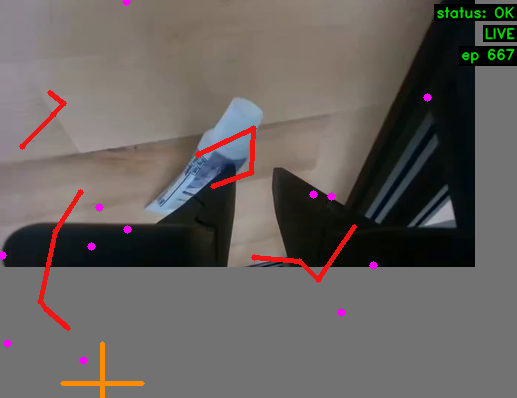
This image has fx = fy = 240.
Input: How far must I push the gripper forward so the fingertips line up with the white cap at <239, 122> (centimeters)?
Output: About 1 cm
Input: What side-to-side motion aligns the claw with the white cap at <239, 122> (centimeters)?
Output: 1 cm left
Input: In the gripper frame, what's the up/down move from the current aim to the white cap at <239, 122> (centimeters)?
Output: 2 cm up
